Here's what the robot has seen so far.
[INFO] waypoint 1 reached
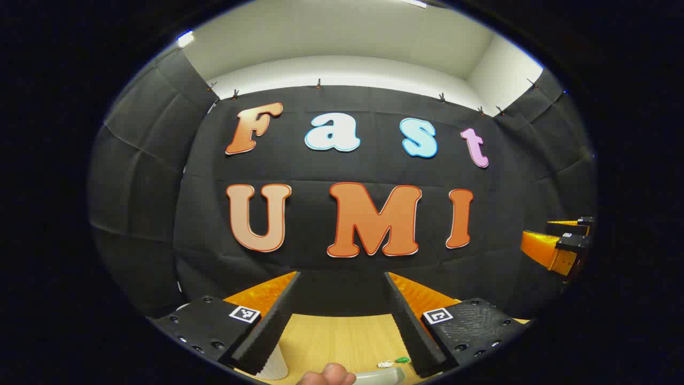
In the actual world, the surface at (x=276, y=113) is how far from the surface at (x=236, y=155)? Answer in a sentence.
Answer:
That's roughly 27.7 cm.
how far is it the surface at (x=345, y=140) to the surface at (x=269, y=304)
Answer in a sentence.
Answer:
They're about 65.8 cm apart.
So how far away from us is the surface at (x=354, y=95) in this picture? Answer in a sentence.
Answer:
The camera is 68.6 cm from the surface at (x=354, y=95).
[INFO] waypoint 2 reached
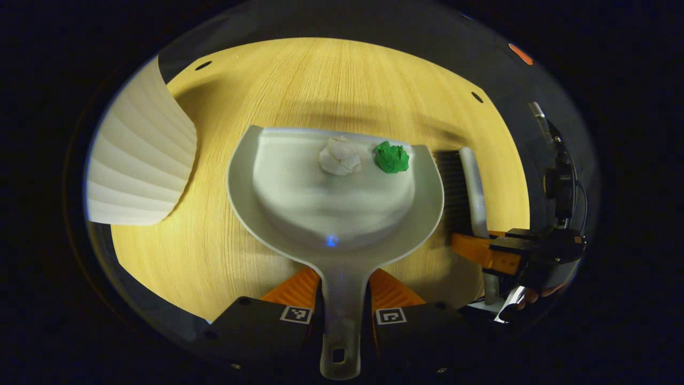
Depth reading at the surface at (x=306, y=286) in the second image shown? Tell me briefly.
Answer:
9.8 cm.
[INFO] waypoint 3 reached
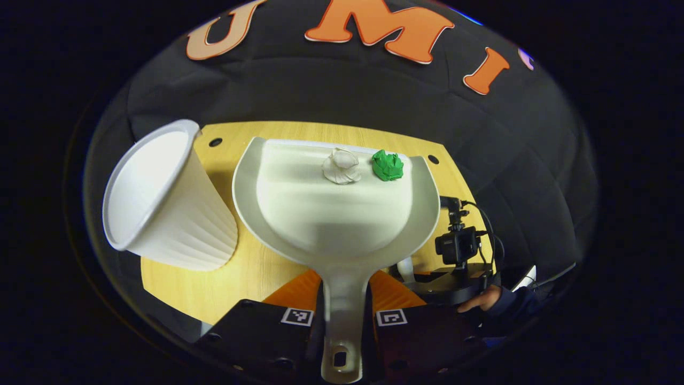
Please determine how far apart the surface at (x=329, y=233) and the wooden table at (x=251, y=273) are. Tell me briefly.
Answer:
Straight line: 23.4 cm.
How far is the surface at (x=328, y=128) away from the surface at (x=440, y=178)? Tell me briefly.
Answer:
Around 48.0 cm.
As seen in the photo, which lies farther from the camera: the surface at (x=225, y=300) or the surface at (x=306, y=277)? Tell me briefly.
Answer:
The surface at (x=225, y=300), by depth.
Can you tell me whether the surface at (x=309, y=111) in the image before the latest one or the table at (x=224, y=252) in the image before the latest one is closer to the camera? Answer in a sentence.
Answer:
It looks like the table at (x=224, y=252) in the image before the latest one is nearer.
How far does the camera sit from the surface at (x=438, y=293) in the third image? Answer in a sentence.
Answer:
I'd estimate 14.8 cm.
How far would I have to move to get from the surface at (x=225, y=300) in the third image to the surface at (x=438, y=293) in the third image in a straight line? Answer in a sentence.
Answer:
The distance is about 37.0 cm.
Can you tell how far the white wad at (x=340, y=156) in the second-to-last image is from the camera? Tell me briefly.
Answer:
Close to 16.0 cm.
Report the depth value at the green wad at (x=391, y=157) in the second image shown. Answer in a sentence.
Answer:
The camera is 17.3 cm from the green wad at (x=391, y=157) in the second image shown.
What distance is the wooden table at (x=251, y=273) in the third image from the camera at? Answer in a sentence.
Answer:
The camera is 26.3 cm from the wooden table at (x=251, y=273) in the third image.
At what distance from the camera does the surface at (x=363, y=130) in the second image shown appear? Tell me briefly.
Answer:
Estimated at 20.7 cm.
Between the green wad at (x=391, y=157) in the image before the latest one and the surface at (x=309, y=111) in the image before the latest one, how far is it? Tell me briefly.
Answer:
Somewhere around 13.0 cm.
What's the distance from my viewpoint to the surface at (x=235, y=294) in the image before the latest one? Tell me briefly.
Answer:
Approximately 13.2 cm.
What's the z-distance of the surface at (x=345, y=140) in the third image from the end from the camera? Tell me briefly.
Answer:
About 64.8 cm from the camera.
